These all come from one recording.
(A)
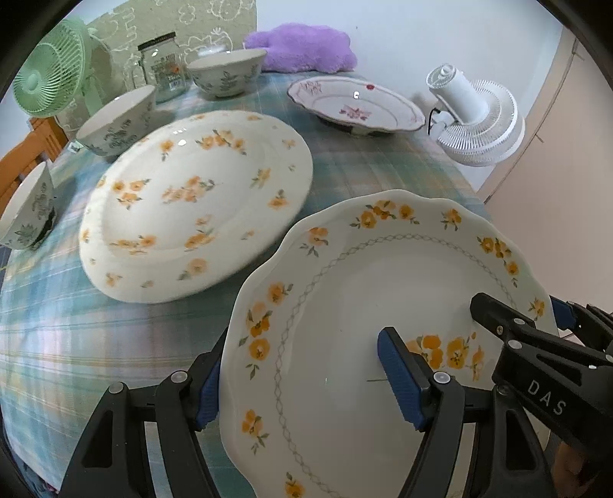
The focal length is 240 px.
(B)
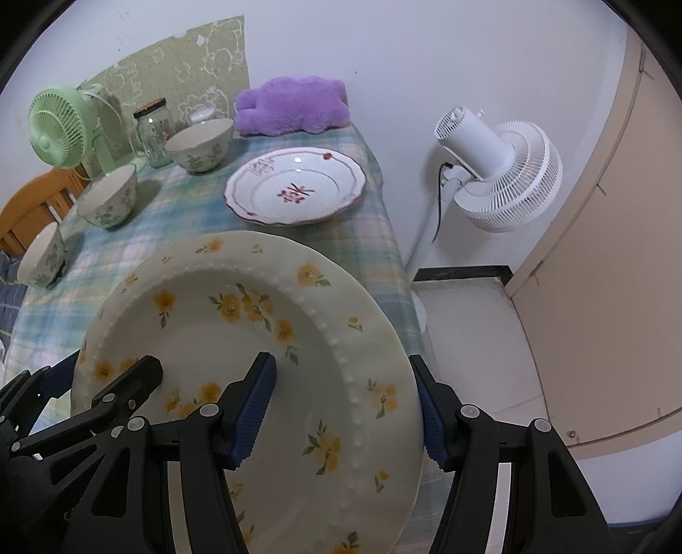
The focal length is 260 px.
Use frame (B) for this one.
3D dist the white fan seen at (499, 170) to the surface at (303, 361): 528mm
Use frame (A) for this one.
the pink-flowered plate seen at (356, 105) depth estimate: 270mm
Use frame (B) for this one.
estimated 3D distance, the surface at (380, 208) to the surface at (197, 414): 308mm
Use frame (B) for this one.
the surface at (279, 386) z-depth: 118mm
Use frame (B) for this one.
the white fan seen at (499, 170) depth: 415mm
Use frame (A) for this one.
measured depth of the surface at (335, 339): 117mm
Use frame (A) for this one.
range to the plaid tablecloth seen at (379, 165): 215mm
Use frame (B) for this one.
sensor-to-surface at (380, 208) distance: 322mm
